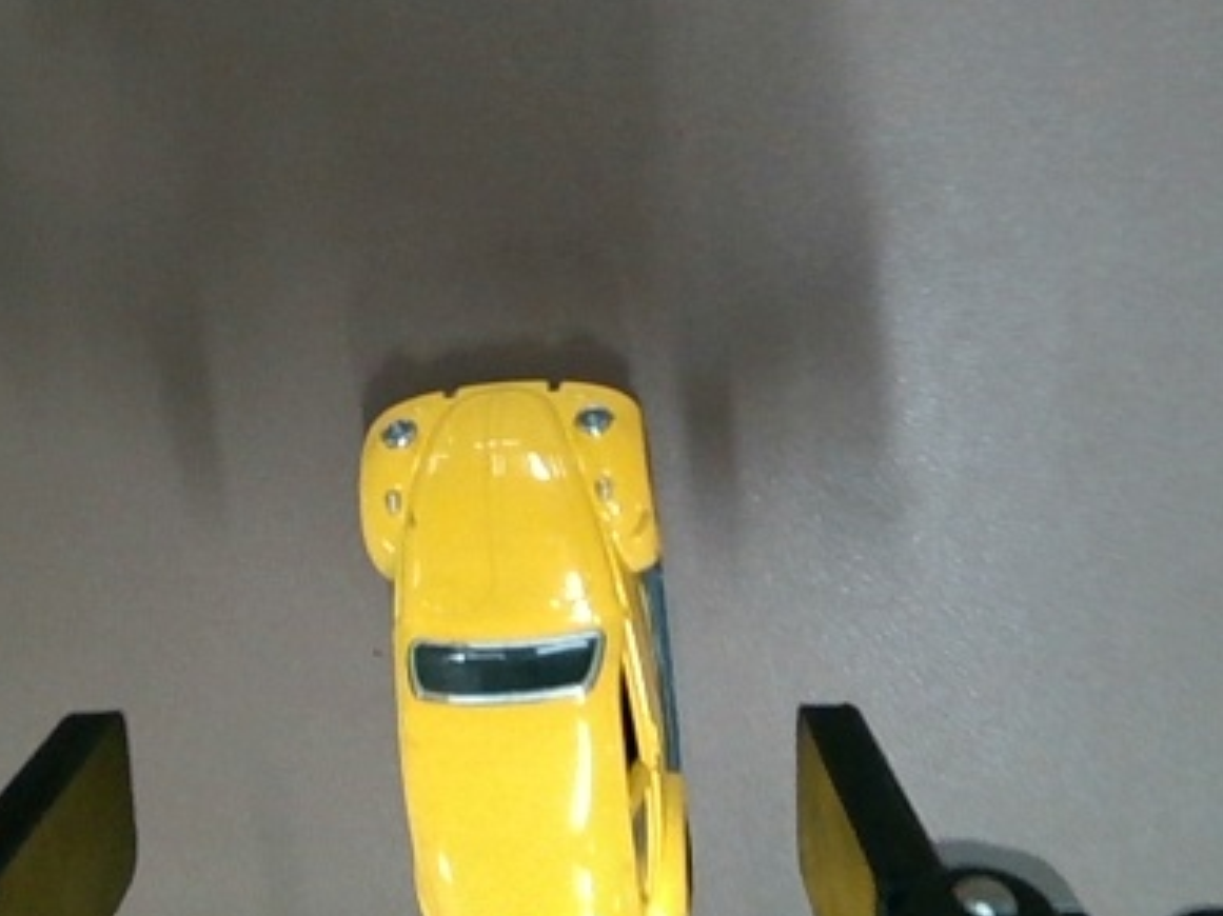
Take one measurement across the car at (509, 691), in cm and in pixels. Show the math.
Real size ≈ 3.9 cm
Opposite edges: (401, 707), (670, 668)
Size in pixels = √((670 − 401)² + (707 − 668)²) = 272 px
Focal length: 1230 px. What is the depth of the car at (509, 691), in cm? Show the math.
Depth = focal length × real size / size in pixels = 1230 × 3.9 / 272 = 17.6 cm
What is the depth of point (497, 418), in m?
0.17
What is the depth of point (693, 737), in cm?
20.7
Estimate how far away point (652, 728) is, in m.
0.17
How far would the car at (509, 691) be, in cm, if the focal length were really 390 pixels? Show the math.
Depth = focal length × real size / size in pixels = 390 × 3.9 / 272 = 5.6 cm
